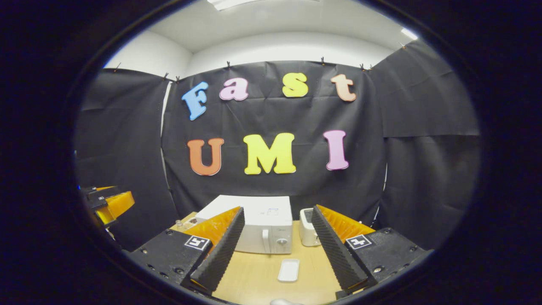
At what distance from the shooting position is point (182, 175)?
0.950 m

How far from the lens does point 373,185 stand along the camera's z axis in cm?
81.3

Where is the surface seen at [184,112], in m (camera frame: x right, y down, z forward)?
(-0.747, -0.398, 0.957)

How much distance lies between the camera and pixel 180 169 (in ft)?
3.119

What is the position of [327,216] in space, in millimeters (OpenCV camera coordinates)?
(54, 69, 108)

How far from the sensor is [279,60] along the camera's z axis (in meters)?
0.903

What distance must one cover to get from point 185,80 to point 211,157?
916 mm

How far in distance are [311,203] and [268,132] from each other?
667 millimetres

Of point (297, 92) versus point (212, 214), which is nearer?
point (212, 214)

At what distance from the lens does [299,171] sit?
3.003 feet

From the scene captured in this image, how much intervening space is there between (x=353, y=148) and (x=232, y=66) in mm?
1245

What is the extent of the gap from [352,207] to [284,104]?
1.044 m

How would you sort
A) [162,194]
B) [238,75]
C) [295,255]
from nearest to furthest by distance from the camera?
[295,255]
[162,194]
[238,75]

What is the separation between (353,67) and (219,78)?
3.982 ft

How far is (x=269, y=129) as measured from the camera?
94.7 centimetres

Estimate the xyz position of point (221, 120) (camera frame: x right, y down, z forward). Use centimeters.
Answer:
(-37.0, -27.5, 94.1)

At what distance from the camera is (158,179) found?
0.752 m

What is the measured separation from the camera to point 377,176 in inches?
31.71

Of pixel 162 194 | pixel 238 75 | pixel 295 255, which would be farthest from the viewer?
pixel 238 75

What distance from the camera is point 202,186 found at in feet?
3.137

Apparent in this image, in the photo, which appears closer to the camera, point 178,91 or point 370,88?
point 370,88

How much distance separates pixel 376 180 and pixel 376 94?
79.9 centimetres
